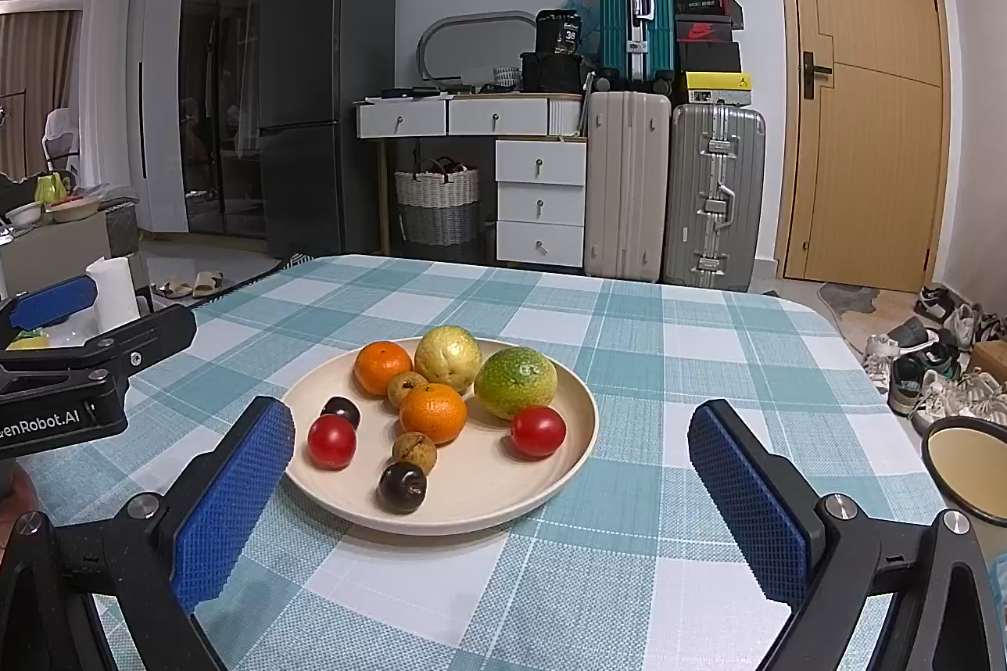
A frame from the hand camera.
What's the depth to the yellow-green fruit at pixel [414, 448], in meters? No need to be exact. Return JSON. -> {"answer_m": 0.25}
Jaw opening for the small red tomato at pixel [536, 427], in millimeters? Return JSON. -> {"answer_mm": 32}
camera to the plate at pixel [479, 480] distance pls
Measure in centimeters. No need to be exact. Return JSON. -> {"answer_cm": 26}
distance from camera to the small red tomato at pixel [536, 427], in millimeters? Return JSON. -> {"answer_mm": 269}
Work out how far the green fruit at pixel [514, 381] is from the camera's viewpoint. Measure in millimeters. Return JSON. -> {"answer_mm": 294}
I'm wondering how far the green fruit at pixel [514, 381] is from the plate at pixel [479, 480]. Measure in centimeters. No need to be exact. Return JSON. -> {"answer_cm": 7}
